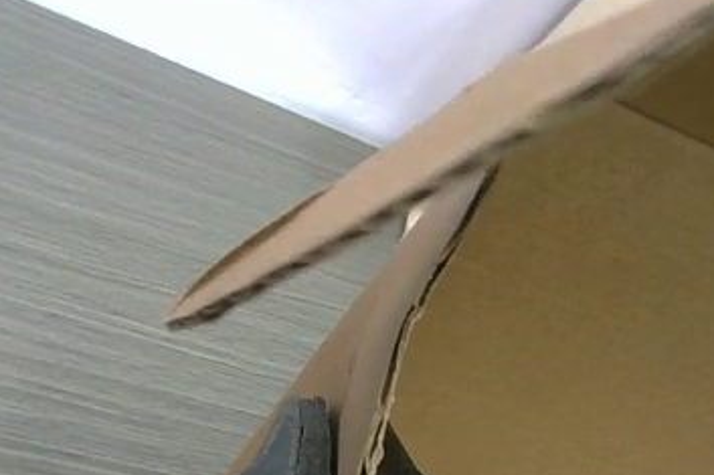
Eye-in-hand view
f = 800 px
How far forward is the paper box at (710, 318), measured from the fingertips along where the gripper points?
1.2 inches.
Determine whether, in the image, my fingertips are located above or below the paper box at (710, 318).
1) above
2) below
2) below
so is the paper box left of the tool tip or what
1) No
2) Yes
1) No
